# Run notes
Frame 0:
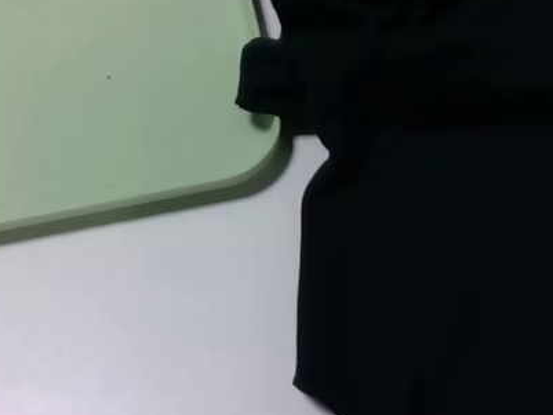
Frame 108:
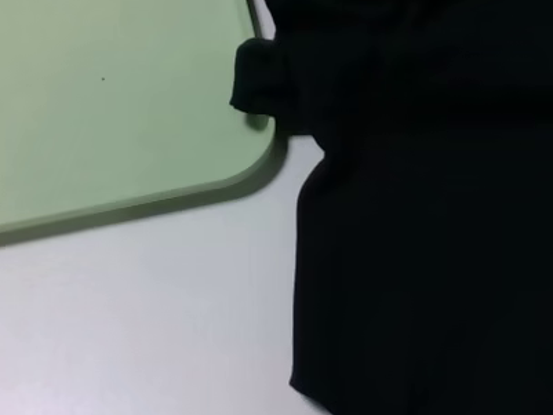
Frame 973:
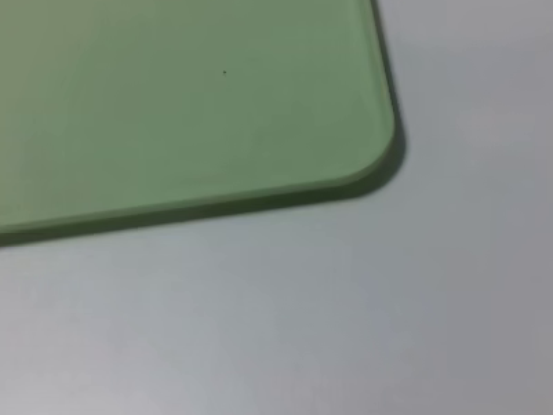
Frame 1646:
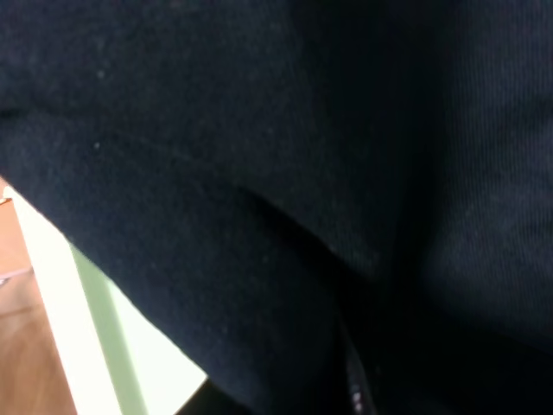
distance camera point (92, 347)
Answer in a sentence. Along the camera's viewing axis, point (92, 347) is 240 millimetres out.
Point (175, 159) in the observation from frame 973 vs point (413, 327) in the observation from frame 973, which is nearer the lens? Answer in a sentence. In the depth comparison of point (175, 159) in the observation from frame 973 and point (413, 327) in the observation from frame 973, the closer one is point (413, 327) in the observation from frame 973.
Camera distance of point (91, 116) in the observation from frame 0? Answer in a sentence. The z-distance from the camera to point (91, 116) in the observation from frame 0 is 442 millimetres.
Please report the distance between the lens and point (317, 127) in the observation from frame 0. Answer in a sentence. As far as I can tell, point (317, 127) in the observation from frame 0 is 411 millimetres from the camera.
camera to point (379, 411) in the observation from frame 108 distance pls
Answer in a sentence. The camera is separated from point (379, 411) in the observation from frame 108 by 357 millimetres.
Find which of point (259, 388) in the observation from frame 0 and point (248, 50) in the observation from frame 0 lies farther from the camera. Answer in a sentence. As for point (259, 388) in the observation from frame 0 and point (248, 50) in the observation from frame 0, the farther away is point (248, 50) in the observation from frame 0.
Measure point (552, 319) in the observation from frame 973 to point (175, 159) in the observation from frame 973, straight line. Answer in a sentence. The distance from point (552, 319) in the observation from frame 973 to point (175, 159) in the observation from frame 973 is 199 millimetres.
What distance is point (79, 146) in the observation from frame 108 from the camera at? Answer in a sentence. In camera coordinates, point (79, 146) in the observation from frame 108 has a depth of 433 millimetres.
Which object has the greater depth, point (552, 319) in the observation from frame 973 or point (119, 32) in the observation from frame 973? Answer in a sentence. For point (552, 319) in the observation from frame 973 versus point (119, 32) in the observation from frame 973, the deeper object is point (119, 32) in the observation from frame 973.
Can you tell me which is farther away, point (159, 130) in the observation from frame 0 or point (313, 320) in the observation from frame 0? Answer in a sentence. Between point (159, 130) in the observation from frame 0 and point (313, 320) in the observation from frame 0, the object deeper in the scene is point (159, 130) in the observation from frame 0.
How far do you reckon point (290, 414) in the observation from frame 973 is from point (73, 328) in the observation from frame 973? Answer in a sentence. The Euclidean distance from point (290, 414) in the observation from frame 973 to point (73, 328) in the observation from frame 973 measures 111 millimetres.
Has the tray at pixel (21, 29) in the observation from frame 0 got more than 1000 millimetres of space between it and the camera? Nope
